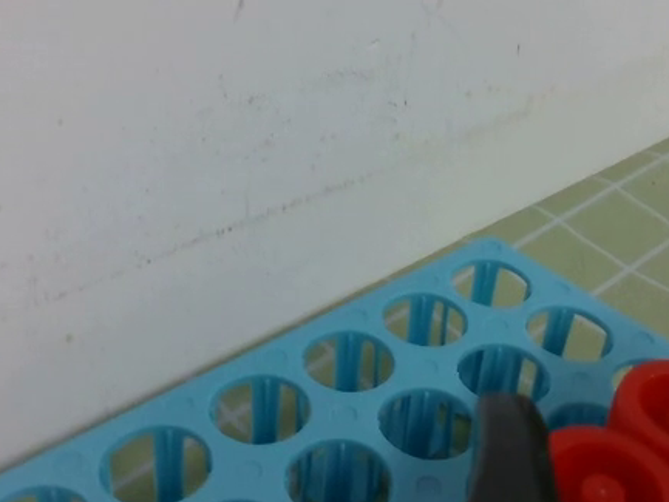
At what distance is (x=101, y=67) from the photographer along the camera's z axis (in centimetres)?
25.5

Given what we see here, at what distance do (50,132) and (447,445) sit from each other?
0.463 ft

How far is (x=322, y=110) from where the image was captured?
318 millimetres

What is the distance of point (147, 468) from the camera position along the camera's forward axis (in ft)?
0.892

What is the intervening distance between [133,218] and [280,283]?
0.248ft

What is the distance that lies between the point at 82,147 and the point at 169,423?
3.14 inches

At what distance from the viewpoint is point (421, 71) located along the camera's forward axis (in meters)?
0.342

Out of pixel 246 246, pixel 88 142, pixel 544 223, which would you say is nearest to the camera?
pixel 88 142

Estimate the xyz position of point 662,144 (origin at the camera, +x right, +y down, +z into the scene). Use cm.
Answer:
(17.5, -5.7, 49.5)

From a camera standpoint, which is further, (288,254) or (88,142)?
(288,254)

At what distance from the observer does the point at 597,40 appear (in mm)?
411

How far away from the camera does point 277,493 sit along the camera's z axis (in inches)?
9.18

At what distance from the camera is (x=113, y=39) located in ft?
0.832

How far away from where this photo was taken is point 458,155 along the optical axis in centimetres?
38.2

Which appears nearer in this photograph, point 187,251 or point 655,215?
point 187,251

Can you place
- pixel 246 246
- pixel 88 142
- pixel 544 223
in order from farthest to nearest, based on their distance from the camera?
pixel 544 223
pixel 246 246
pixel 88 142

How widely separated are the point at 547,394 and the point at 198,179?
0.410 ft

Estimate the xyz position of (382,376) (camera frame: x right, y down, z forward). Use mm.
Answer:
(15, 38, 287)

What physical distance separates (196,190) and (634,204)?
0.768 ft

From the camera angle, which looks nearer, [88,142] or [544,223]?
[88,142]

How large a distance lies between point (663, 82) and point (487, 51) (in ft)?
0.498

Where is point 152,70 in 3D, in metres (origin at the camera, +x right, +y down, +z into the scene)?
(-0.051, -0.051, 0.266)

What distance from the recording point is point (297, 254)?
346mm
